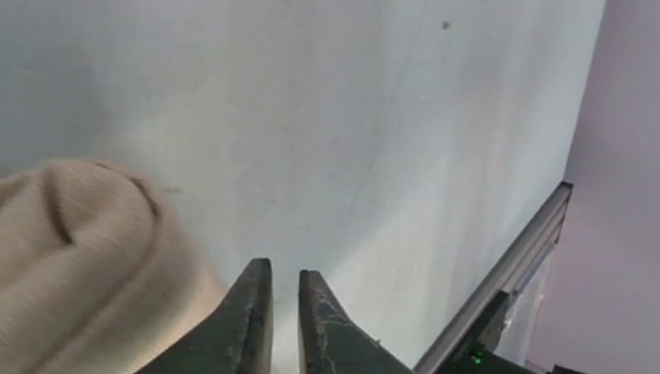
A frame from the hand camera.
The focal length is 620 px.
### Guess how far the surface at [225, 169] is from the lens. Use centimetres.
19.9 centimetres

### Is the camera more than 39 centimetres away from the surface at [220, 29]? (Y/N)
N

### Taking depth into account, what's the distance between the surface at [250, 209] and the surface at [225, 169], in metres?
0.025 metres

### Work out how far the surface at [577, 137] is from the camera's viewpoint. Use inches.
28.4 inches

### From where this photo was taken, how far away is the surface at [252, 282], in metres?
0.126 metres

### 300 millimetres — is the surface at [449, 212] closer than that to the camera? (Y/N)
N

